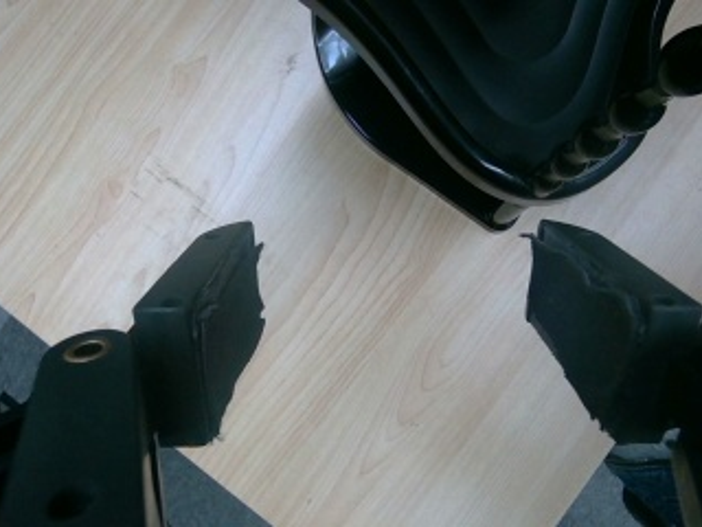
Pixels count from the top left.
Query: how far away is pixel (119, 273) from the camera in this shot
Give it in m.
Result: ~0.374 m.
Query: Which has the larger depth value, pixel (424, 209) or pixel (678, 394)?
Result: Pixel (424, 209).
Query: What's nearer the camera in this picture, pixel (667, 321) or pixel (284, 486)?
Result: Pixel (667, 321).
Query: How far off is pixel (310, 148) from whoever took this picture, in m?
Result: ~0.366 m.
